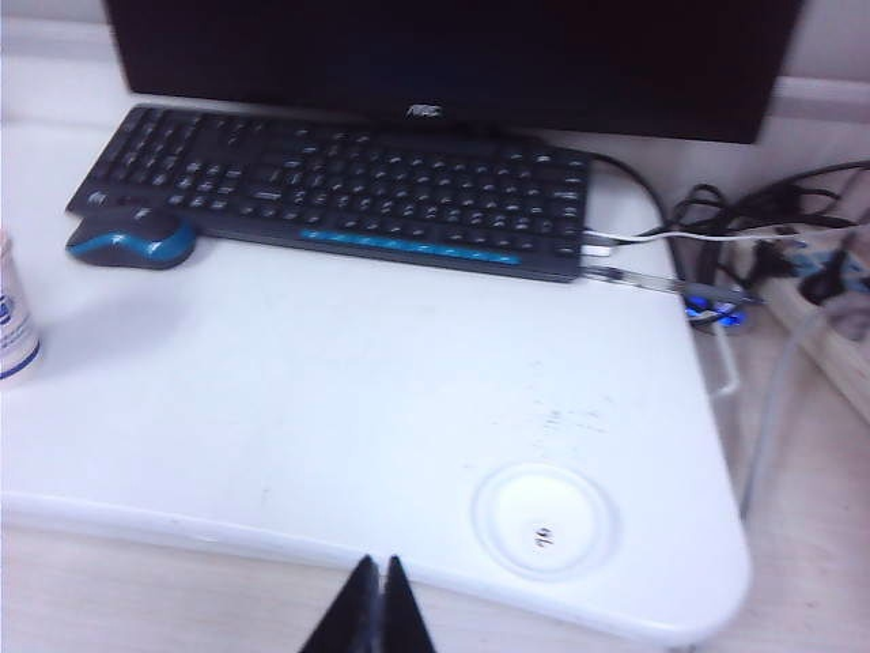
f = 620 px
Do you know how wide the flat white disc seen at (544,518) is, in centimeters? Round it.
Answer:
About 8 centimeters.
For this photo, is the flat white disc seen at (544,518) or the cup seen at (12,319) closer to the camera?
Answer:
The flat white disc.
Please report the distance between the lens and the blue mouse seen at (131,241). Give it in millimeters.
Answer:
About 472 millimeters.
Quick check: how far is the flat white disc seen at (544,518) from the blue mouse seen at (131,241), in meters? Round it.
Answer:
About 0.36 meters.
